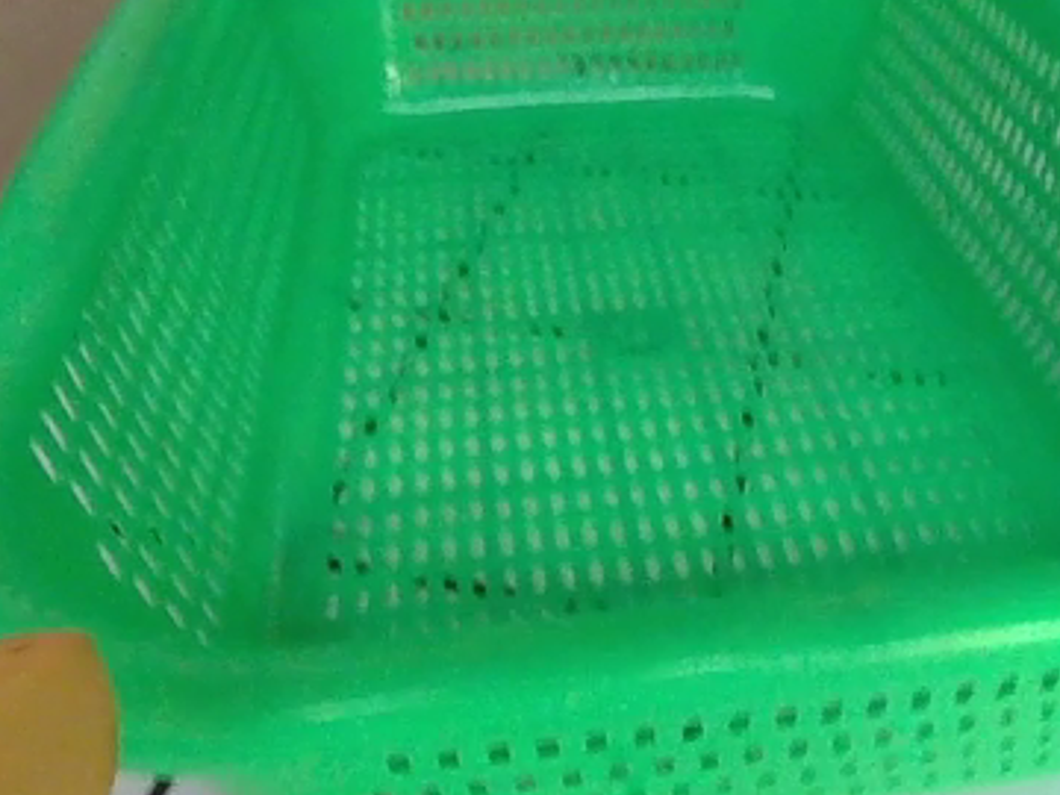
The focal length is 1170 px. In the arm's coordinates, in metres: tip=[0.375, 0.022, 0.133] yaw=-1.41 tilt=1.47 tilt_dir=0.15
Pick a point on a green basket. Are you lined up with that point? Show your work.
Green basket: pixel (593, 343)
Going straight down, the gripper lands: below the picture
Error right in the picture ~ -0.020 m
Error up in the picture ~ 0.219 m
Picture right, in the arm's axes = (cos(yaw), sin(yaw)) = (cos(-1.41), sin(-1.41)) = (0.160, -0.987)
Picture up, in the arm's axes = (-sin(yaw), cos(yaw)) = (0.987, 0.160)
Move = error right * picture right + error up * picture up = -0.020 * (0.160, -0.987) + 0.219 * (0.987, 0.160) = (0.213, 0.055) m
Goal = tip + move = (0.375, 0.022) + (0.213, 0.055) = (0.588, 0.077) m
Distance to move = sqrt(0.213**2 + 0.055**2) = 0.220 m
Lined up (within 0.02 m)? 0.220 >= 0.02, so no
